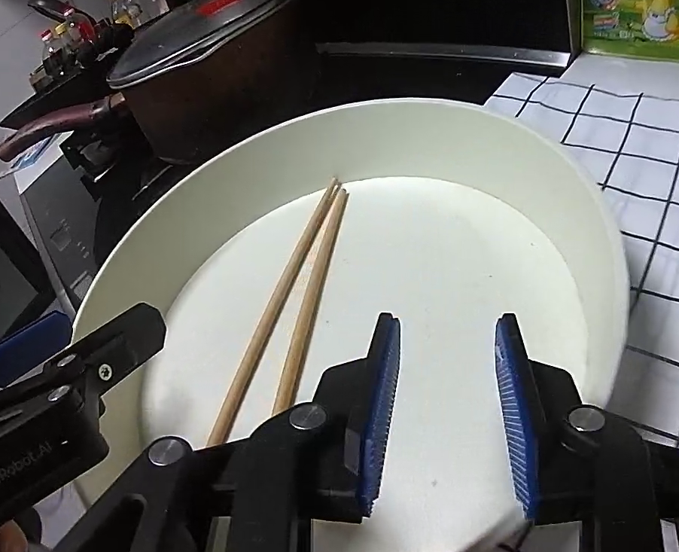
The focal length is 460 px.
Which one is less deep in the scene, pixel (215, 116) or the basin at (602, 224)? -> The basin at (602, 224)
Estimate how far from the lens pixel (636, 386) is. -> 18.5 centimeters
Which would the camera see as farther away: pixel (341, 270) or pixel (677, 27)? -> Pixel (677, 27)
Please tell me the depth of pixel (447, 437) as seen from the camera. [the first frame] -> 18.8 centimeters
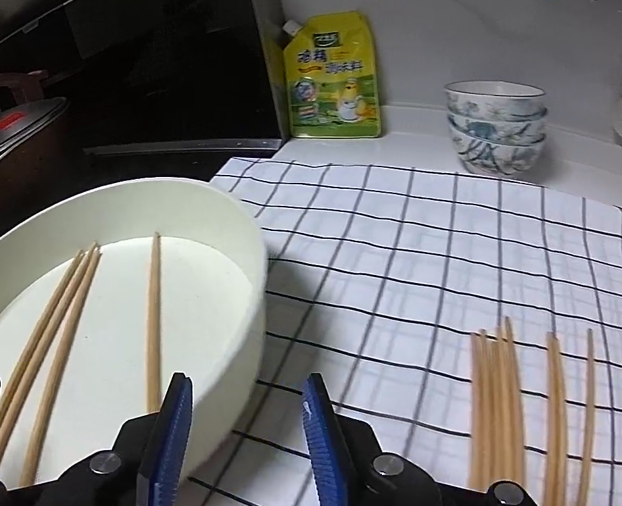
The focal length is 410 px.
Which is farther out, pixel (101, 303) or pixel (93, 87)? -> Pixel (93, 87)
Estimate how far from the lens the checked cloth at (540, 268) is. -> 31.0 centimeters
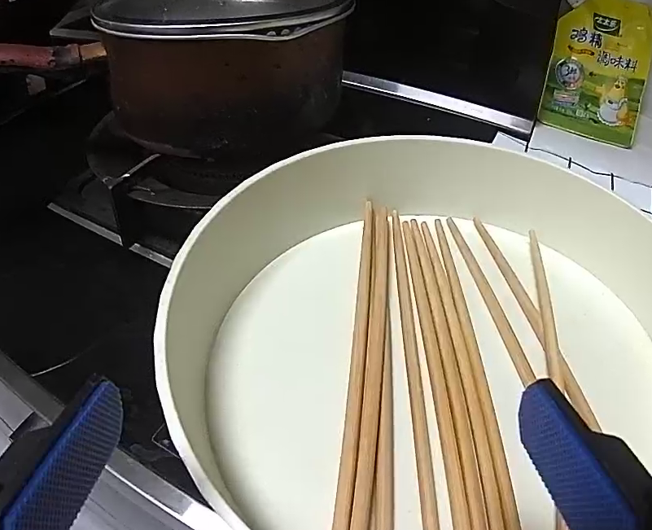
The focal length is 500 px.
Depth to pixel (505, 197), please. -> 32.2 centimeters
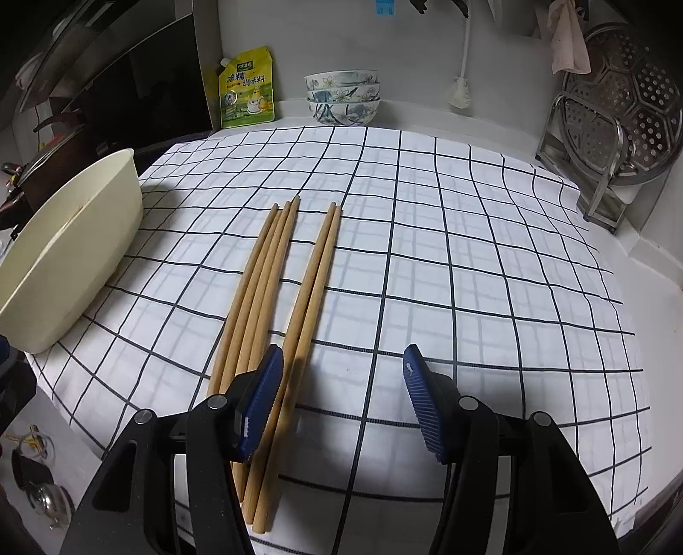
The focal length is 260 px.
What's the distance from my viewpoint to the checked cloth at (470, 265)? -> 18.4 centimeters
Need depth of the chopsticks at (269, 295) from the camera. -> 16.2 centimeters
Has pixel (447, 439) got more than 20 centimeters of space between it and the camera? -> No
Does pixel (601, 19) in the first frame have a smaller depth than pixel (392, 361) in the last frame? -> No
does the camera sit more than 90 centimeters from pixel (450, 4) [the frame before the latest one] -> No
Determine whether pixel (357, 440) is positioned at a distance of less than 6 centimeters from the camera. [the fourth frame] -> No
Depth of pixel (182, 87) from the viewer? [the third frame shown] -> 28.4 centimeters
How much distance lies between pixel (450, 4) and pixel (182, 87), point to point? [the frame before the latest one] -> 34.5 centimeters
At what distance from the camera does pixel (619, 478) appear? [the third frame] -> 7.1 centimeters
